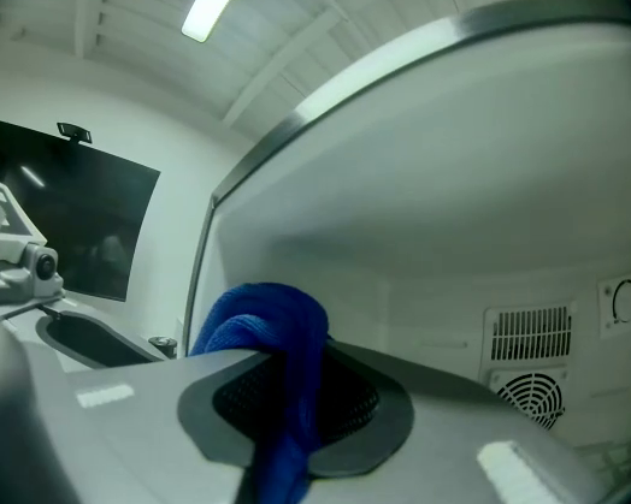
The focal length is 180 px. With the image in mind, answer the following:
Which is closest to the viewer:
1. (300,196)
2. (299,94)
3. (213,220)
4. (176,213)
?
(300,196)

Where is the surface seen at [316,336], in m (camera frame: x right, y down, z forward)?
(0.001, 0.043, 0.089)

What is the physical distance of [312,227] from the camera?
8.6cm

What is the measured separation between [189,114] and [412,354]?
7.164 feet

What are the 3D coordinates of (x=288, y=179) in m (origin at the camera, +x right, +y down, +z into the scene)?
(-0.009, -0.025, 0.060)

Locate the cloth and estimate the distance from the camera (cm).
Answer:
[276,331], 8.7 cm

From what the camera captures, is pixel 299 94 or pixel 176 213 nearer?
pixel 176 213

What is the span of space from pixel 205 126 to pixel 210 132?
0.261ft

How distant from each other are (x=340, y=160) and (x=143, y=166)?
1227 millimetres

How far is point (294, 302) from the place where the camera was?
9.6 centimetres

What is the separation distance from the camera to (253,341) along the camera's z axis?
0.281 ft

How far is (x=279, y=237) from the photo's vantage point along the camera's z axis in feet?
0.31

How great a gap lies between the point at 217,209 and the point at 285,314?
2.75 inches

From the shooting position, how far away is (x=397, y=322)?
7.65 inches

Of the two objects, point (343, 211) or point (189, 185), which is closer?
point (343, 211)

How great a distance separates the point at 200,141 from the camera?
1330 millimetres

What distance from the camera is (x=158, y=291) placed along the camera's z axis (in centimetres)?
100.6

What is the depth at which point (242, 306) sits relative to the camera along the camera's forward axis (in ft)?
0.32
